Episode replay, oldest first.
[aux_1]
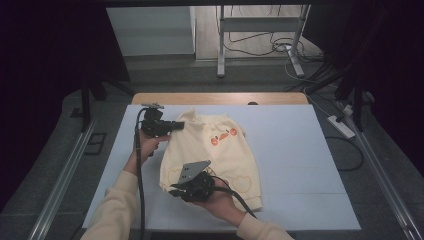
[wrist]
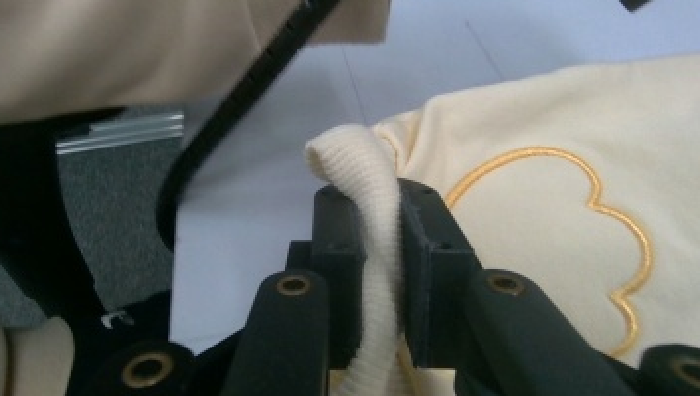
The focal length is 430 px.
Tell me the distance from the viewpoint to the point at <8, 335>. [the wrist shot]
About 28.7 centimeters

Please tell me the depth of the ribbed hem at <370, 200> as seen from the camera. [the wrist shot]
About 9.8 centimeters

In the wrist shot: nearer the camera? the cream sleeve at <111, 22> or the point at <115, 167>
The cream sleeve at <111, 22>

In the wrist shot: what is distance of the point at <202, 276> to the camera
About 19.1 centimeters

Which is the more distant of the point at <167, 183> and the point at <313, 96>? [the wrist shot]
The point at <313, 96>

